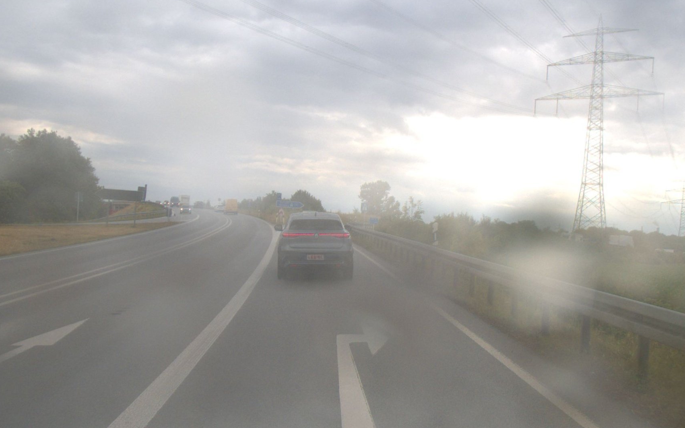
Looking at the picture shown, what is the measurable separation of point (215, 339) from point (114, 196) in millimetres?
43700

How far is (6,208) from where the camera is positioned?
67746 millimetres

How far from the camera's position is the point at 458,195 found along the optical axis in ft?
54.2

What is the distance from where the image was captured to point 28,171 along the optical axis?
72.3m

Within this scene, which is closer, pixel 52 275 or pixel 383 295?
pixel 383 295

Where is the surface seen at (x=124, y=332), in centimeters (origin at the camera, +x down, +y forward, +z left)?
(142, 812, 273)

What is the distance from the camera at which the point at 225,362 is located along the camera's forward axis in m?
6.63

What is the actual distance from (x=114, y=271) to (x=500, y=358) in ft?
39.2

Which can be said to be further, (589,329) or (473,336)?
(589,329)

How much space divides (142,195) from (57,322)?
137 feet

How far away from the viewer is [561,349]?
739cm

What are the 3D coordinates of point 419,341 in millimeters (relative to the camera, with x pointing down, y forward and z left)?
(1467, 7855, -936)

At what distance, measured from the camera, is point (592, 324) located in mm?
8769

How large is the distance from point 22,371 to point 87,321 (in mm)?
2814

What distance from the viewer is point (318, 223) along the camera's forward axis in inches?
547

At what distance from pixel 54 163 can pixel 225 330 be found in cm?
7290

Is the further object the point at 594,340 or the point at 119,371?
the point at 594,340

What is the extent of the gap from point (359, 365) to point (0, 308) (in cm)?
644

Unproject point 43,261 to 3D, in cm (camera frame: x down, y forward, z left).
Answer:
(131, 1889, 872)

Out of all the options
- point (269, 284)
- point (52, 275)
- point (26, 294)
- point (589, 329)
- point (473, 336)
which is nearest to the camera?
point (473, 336)

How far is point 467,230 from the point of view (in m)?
31.0

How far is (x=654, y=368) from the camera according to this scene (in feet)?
20.5

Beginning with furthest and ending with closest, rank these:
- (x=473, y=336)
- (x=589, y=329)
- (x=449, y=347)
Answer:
(x=589, y=329)
(x=473, y=336)
(x=449, y=347)
